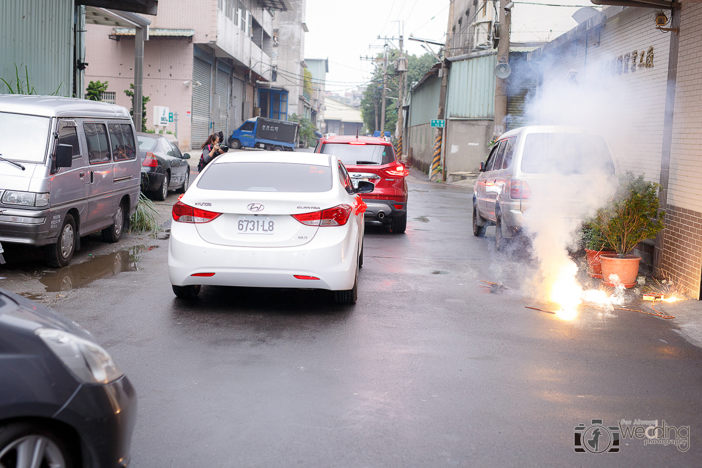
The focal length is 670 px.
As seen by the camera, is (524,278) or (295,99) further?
(295,99)

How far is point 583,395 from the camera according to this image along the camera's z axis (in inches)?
177

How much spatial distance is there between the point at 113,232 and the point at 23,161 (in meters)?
2.73

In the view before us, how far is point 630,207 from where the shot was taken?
8234 mm

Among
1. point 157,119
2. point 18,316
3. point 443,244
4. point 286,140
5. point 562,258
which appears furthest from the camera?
point 286,140

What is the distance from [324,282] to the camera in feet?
20.3

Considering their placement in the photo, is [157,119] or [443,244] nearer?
[443,244]

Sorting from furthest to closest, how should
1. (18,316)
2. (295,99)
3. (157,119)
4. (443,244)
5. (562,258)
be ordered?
(295,99) → (157,119) → (443,244) → (562,258) → (18,316)

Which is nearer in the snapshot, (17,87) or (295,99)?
(17,87)

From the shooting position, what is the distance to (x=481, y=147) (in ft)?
103

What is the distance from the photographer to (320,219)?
6168 millimetres

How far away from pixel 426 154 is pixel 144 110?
58.8 feet

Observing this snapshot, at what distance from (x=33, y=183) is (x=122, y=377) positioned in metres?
5.56

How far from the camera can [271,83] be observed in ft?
208

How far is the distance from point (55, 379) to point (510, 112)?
27013mm

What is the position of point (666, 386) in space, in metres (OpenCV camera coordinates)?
(2.22, 1.08, 4.71)

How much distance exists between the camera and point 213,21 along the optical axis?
114 ft

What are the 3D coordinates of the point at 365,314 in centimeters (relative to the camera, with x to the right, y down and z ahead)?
(14, 79, 657)

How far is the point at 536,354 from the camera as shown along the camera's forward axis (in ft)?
17.7

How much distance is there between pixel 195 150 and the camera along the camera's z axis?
36781 millimetres

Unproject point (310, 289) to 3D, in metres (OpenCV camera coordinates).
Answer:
(-0.43, 0.59, 7.09)

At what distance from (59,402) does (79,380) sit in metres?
0.11

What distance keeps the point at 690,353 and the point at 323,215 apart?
3361mm
